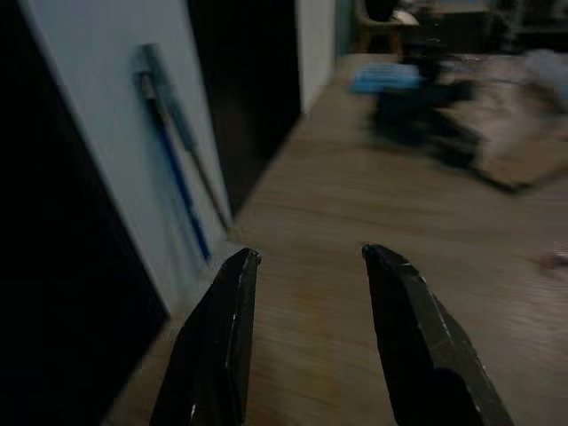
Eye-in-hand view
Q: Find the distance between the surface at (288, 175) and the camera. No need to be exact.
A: 33 centimeters.
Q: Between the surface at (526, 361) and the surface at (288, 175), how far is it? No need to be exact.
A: 22 centimeters.
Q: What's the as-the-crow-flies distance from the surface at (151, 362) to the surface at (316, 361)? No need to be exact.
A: 9 centimeters.
